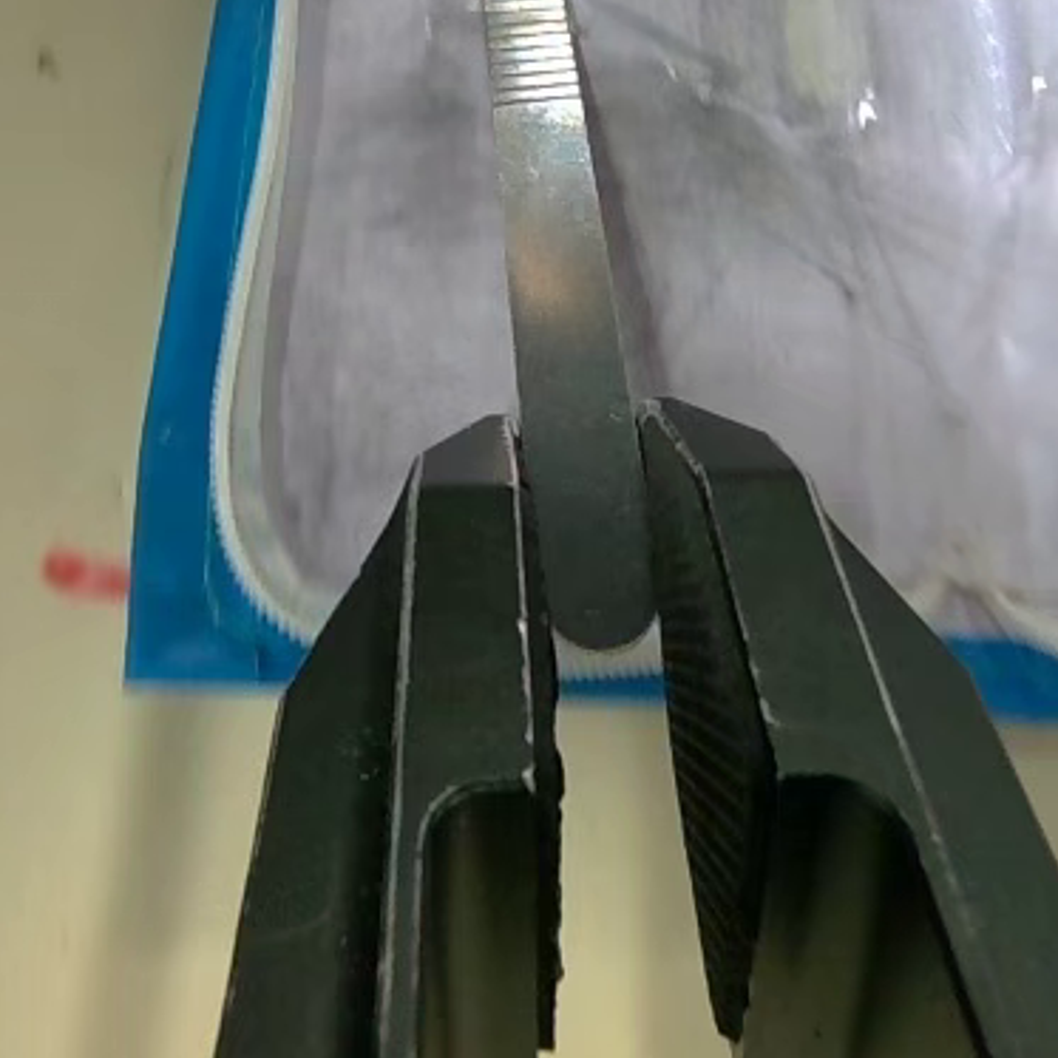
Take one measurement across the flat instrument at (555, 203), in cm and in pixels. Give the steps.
Physical span ≈ 1.1 cm
Opposite edges: (502, 208), (600, 199)
Span in pixels = sqrt((600 - 502)^2 + (208 - 199)^2) = 98 px
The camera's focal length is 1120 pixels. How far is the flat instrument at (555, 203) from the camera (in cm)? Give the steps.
Distance from the camera = focal length * physical span / span in pixels = 1120 * 1.1 / 98 = 12.6 cm
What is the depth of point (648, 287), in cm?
13.3
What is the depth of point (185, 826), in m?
0.117
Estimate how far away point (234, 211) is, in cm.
13.3
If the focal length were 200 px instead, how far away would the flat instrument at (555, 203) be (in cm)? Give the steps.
Distance from the camera = focal length * physical span / span in pixels = 200 * 1.1 / 98 = 2.2 cm
